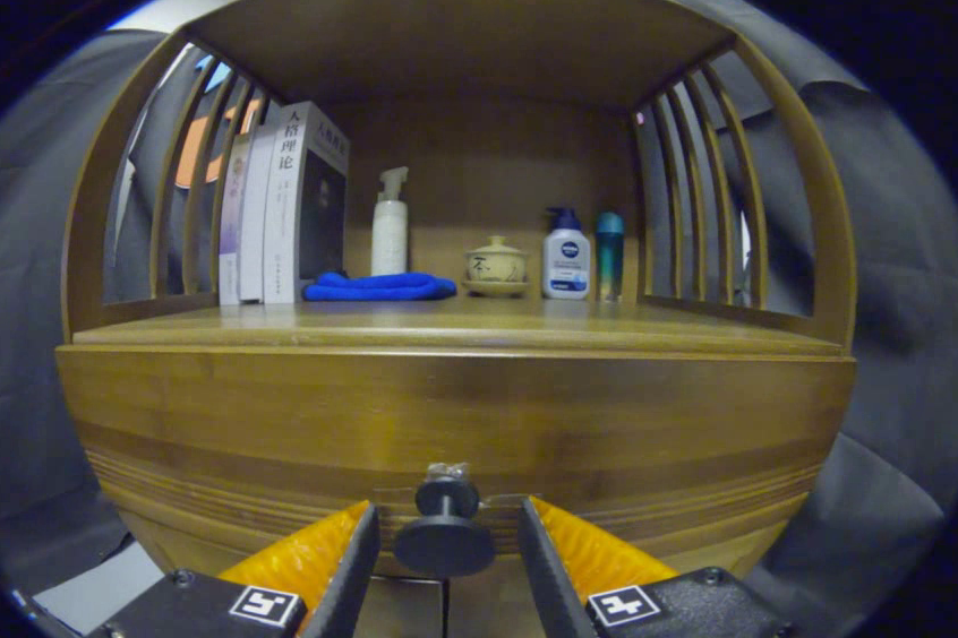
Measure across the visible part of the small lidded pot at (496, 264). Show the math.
Actual size ~ 7.1 cm
Edges: (465, 266), (527, 266)
Apparent size = 527 - 465 = 62 px
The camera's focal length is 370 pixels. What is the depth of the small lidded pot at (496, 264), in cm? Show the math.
Depth = focal length * actual size / apparent size = 370 * 7.1 / 62 = 42.4 cm
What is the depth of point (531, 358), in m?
0.133
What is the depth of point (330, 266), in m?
0.419
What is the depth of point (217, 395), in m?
0.139
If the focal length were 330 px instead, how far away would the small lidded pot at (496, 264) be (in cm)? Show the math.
Depth = focal length * actual size / apparent size = 330 * 7.1 / 62 = 37.8 cm
